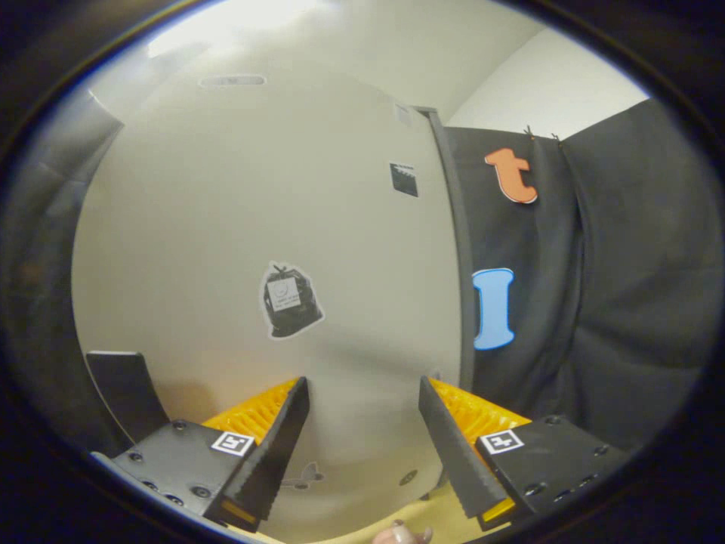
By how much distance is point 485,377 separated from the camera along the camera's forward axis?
28.48 inches

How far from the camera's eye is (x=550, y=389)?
0.688 meters

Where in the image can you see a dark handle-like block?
[123, 393]

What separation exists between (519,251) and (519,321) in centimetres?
28.0

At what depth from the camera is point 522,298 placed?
72.1cm

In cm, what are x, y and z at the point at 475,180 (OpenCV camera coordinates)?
(39.6, -37.9, 76.0)

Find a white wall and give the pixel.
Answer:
(546,83)

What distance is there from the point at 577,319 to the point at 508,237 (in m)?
0.480

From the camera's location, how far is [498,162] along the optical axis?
2.460ft

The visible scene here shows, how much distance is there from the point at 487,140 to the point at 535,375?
1.072 m

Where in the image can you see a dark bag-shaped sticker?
(289, 300)

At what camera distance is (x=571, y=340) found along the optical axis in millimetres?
677

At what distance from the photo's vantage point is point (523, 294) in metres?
0.722

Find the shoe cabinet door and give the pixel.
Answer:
[245, 249]

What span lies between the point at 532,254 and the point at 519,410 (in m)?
0.722

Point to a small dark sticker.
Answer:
(404,180)

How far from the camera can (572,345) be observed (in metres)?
0.674

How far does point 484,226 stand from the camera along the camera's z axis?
0.752 m

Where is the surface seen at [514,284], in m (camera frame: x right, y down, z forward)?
(0.516, 0.044, 0.728)
